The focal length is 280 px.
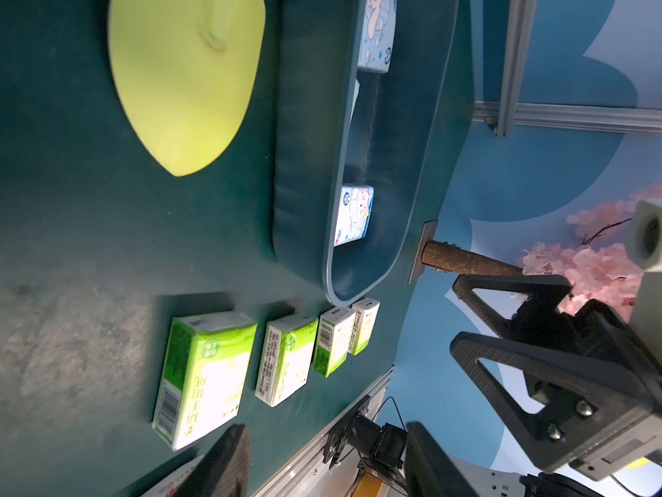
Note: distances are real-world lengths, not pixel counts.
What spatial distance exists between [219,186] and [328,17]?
4.11 inches

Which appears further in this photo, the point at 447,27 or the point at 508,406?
the point at 447,27

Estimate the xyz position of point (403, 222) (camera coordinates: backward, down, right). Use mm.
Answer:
(-310, -25, 80)

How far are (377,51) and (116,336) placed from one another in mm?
253

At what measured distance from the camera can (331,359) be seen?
334mm

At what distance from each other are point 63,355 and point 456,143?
77.9 cm

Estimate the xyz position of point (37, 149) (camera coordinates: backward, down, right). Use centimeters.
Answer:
(-10.5, -3.4, -10.9)

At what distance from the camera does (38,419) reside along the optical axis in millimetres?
124

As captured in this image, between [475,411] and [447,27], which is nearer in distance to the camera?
[447,27]

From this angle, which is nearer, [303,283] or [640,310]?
[640,310]

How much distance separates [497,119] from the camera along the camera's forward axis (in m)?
0.78

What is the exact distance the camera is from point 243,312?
8.59 inches

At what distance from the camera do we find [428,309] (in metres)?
0.82

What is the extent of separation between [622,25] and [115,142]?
29.43 inches

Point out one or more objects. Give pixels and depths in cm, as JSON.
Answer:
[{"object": "desk", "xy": [44, 300], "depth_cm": 11.6}]

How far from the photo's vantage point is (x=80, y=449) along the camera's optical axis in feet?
0.47

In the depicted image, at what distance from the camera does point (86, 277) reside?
0.13m

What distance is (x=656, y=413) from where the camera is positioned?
0.405ft
